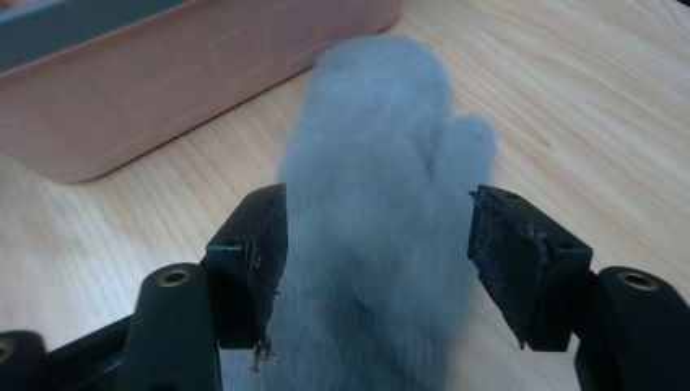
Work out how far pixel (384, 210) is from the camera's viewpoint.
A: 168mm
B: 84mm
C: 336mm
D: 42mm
A
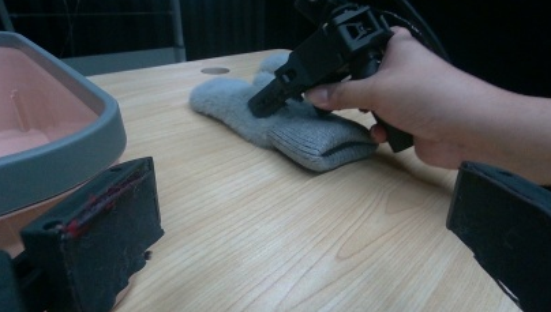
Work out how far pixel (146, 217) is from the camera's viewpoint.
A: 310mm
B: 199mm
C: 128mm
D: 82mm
D
